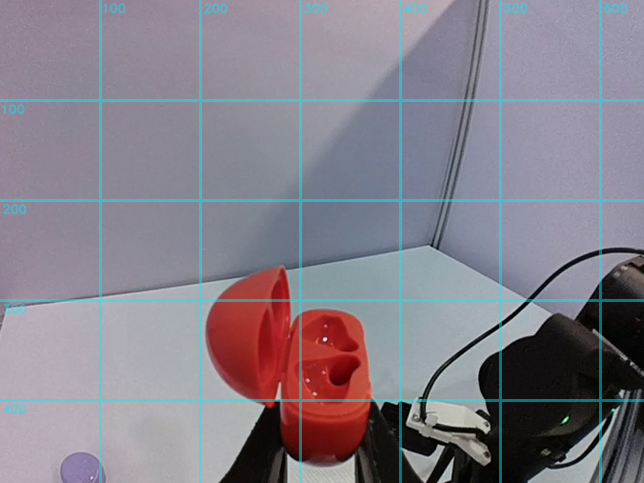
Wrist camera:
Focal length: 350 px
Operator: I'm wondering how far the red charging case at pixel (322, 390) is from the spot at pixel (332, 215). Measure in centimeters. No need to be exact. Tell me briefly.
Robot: ~73 cm
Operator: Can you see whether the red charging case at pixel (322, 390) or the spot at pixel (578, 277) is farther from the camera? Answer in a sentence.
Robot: The spot at pixel (578, 277) is the more distant one.
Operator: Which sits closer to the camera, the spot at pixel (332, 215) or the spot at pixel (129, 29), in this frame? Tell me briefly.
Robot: Should be the spot at pixel (129, 29).
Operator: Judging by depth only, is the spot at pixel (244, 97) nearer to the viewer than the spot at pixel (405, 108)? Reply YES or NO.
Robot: YES
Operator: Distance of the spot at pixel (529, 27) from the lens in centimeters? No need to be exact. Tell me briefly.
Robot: Somewhere near 71 cm.
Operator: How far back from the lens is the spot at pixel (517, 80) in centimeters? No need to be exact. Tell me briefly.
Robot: 79 cm, roughly.
